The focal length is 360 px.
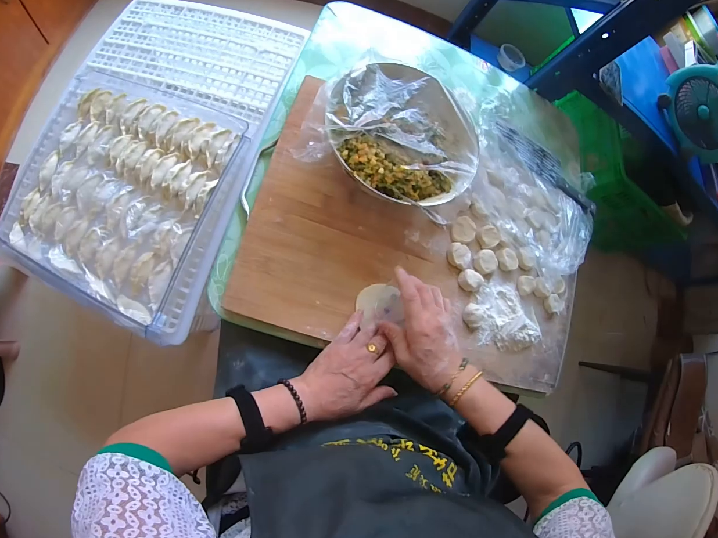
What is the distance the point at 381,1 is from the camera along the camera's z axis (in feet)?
3.716

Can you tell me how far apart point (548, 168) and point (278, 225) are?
50.5cm

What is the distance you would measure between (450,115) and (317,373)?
366 mm

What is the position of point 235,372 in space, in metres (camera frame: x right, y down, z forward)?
(-0.157, 0.135, 0.426)

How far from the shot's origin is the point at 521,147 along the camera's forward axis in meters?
0.579

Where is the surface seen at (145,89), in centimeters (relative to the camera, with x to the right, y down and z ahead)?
(-38.1, -33.3, 50.2)

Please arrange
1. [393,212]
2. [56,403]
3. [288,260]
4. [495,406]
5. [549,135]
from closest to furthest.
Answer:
1. [495,406]
2. [288,260]
3. [393,212]
4. [549,135]
5. [56,403]

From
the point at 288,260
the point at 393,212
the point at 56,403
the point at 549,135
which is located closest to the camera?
the point at 288,260

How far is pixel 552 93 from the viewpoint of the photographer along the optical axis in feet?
2.015

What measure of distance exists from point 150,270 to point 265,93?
0.372 m

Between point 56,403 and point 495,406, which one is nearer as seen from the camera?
point 495,406

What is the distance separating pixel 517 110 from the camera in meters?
0.599

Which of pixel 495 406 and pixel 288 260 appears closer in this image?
pixel 495 406

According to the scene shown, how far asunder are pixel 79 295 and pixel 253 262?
0.892 ft

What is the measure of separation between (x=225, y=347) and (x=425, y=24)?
4.308 feet

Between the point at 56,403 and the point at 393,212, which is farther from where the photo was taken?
the point at 56,403

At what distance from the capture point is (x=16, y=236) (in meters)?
0.393

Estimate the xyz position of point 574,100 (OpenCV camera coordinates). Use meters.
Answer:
(0.718, -0.539, 0.907)

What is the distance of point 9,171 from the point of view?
0.669m

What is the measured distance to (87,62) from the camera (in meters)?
0.467

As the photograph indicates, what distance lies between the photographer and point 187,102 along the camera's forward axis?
52.2 centimetres

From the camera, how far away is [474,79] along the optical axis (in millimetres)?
583

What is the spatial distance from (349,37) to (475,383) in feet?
1.840
